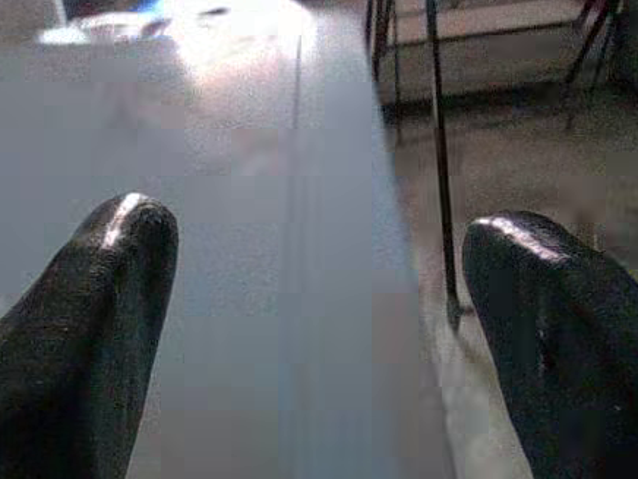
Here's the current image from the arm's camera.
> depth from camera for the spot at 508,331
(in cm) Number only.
9.2
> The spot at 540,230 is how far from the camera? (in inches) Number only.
3.4
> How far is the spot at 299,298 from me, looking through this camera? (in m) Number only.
0.166
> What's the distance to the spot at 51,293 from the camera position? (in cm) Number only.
6.7
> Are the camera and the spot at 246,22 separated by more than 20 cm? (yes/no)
yes
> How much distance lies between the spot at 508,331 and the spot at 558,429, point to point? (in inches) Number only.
0.7
